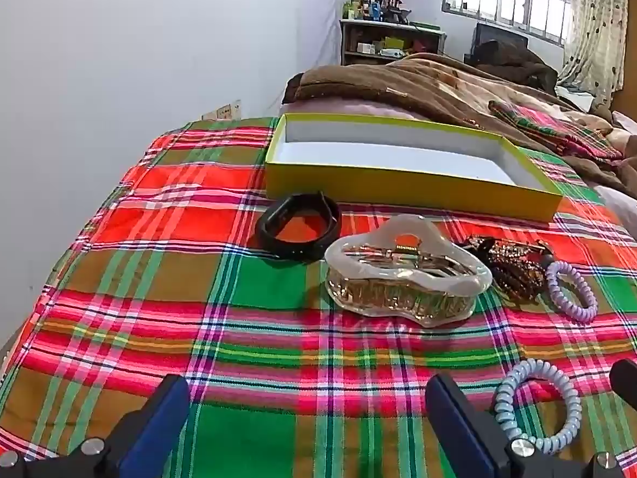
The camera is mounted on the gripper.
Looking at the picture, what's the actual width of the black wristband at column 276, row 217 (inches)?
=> roughly 2.2 in
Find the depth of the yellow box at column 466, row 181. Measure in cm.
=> roughly 24.3 cm
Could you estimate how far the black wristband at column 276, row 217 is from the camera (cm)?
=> roughly 23.3 cm
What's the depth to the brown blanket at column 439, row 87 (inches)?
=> roughly 27.0 in
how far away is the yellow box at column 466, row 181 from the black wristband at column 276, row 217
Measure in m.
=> roughly 0.158 m
